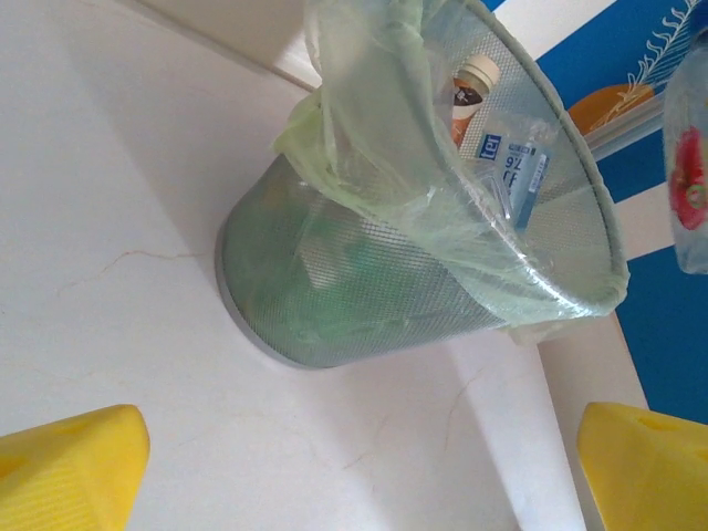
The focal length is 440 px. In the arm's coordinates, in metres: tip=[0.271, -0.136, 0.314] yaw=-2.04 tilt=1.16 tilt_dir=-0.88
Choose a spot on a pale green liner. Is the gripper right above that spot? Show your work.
Pale green liner: pixel (365, 133)
Going straight down, the gripper lands at: (65, 497)
Offset right in the image: about 0.047 m
Offset up in the image: about 0.164 m
Image right, in the arm's axes = (cos(yaw), sin(yaw)) = (cos(-2.04), sin(-2.04)) = (-0.452, -0.892)
Image up, in the arm's axes = (-sin(yaw), cos(yaw)) = (0.892, -0.452)
Move = offset right * image right + offset up * image up = 0.047 * (-0.452, -0.892) + 0.164 * (0.892, -0.452) = (0.125, -0.116) m
Goal = tip + move = (0.271, -0.136) + (0.125, -0.116) = (0.396, -0.252) m
Length of the move = sqrt(0.125^2 + (-0.116)^2) = 0.171 m
Lined up (within 0.02 m)? 0.171 >= 0.02, so no
